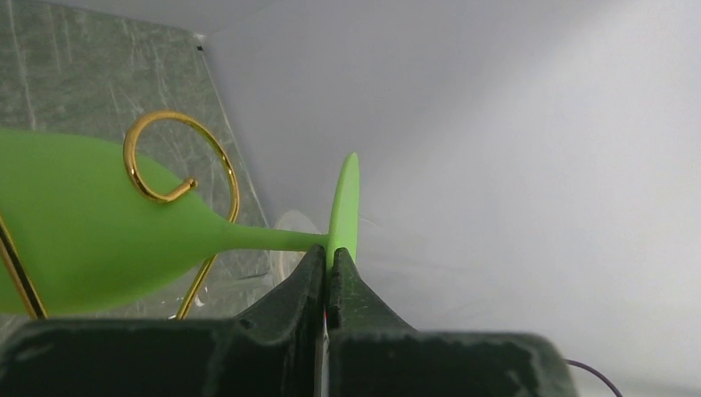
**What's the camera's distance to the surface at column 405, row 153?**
It's 746 mm away.

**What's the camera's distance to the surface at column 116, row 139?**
It's 518 mm away.

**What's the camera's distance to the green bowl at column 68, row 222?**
It's 132 mm away.

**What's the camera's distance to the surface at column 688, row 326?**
It's 697 mm away.

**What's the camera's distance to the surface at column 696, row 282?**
It's 674 mm away.

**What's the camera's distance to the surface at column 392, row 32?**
It's 692 mm away.

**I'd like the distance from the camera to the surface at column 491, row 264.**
I'd say 761 mm.

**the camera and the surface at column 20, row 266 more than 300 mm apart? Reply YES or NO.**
NO

